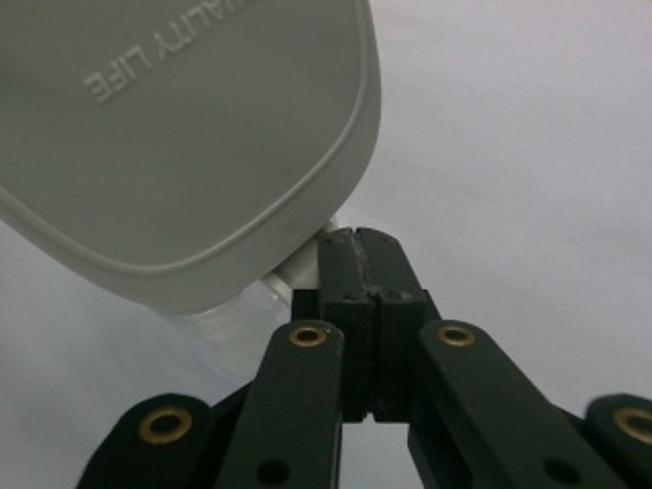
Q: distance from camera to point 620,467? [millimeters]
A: About 53 millimeters from the camera.
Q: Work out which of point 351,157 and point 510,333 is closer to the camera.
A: It's point 351,157.
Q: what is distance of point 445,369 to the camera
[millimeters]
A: Around 65 millimeters.
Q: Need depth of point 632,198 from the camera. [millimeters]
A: I'd say 199 millimeters.
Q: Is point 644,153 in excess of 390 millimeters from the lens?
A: No.
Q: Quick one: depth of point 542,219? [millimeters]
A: Close to 202 millimeters.
